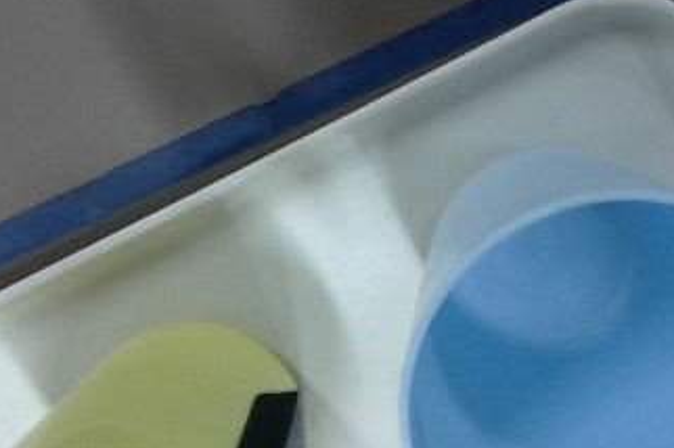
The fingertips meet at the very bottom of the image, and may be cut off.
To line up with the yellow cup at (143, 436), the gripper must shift left.
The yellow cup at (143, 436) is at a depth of 0.172m.
